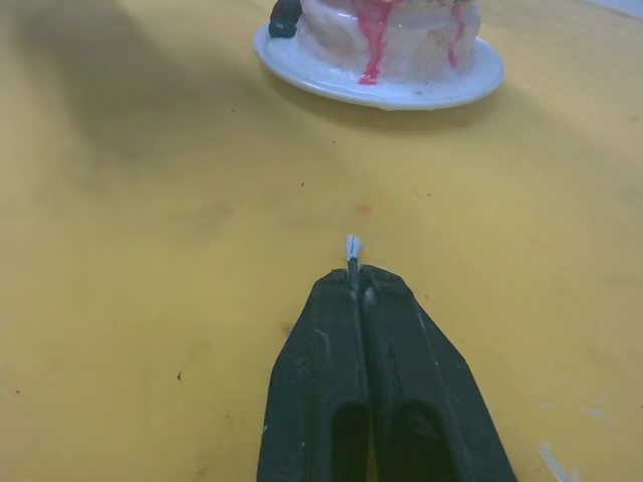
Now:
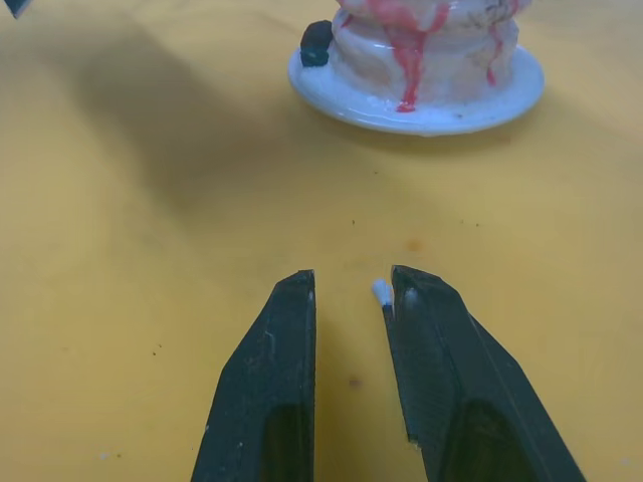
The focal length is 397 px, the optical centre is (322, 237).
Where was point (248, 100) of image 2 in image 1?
[213, 68]
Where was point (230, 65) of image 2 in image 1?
[199, 35]
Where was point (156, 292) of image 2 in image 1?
[85, 233]
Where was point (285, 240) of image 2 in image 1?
[231, 195]
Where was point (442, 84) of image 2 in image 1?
[404, 60]
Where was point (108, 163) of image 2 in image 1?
[54, 109]
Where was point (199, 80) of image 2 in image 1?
[165, 45]
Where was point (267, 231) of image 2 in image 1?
[214, 185]
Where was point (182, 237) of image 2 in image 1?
[122, 184]
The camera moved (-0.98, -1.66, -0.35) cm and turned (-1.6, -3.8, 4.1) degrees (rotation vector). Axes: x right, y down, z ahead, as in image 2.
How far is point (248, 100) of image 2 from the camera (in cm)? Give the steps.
In image 1: (213, 68)
Lens distortion: small
Without the rotation = (213, 68) rotated by (1.6, 3.8, -4.1) degrees = (228, 65)
Parallax in y = 65 - 100 = -35 px
Pixels from centre = 65 - 237 = -172 px
Depth = (focal length * move down - pixels from centre * move ahead) / parallax = (397 * (-1.66) - (-172) * (-0.35)) / (-35) = (-659.02 - 60.2) / (-35) = -719.22 / (-35) = 20.5 cm
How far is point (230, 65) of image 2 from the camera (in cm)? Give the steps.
In image 1: (199, 35)
Lens distortion: small
Without the rotation = (199, 35) rotated by (1.6, 3.8, -4.1) degrees = (211, 33)
Parallax in y = 33 - 65 = -32 px
Pixels from centre = 33 - 237 = -204 px
Depth = (focal length * move down - pixels from centre * move ahead) / parallax = (397 * (-1.66) - (-204) * (-0.35)) / (-32) = (-659.02 - 71.4) / (-32) = -730.42 / (-32) = 22.8 cm
